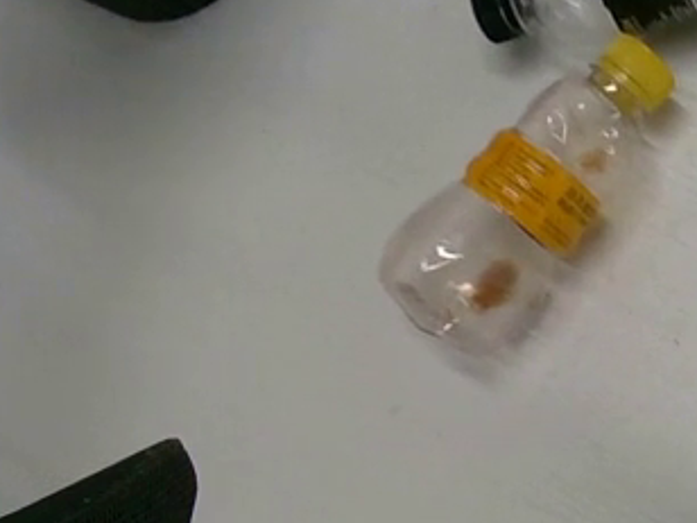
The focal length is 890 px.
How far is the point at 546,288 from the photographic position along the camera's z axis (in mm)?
396

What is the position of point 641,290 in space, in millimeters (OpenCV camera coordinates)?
(126, 12, 369)

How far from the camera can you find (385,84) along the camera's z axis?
46.4 centimetres

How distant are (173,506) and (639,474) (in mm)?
262

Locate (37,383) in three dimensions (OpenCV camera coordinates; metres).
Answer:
(-0.187, 0.076, 0.569)

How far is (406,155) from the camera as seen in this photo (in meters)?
0.45

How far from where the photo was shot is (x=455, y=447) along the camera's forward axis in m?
0.41

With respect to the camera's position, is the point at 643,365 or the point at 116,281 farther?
the point at 116,281

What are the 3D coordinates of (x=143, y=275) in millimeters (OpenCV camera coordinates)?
(-115, 9, 535)

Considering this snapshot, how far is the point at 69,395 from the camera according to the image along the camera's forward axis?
21.77 inches

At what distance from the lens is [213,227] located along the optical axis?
51.2 centimetres

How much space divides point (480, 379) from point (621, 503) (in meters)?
0.09

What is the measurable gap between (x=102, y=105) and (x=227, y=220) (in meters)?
0.13

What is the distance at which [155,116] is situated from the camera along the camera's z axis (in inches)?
21.76

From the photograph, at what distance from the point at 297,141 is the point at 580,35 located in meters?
0.17

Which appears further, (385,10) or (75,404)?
(75,404)

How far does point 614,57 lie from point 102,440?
356 millimetres

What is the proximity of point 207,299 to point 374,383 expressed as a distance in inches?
4.69

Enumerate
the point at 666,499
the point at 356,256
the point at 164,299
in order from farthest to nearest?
the point at 164,299, the point at 356,256, the point at 666,499

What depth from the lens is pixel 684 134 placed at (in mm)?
372

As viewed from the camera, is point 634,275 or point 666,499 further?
point 634,275

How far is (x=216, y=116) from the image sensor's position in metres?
0.53

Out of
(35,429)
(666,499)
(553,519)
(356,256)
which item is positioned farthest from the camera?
(35,429)
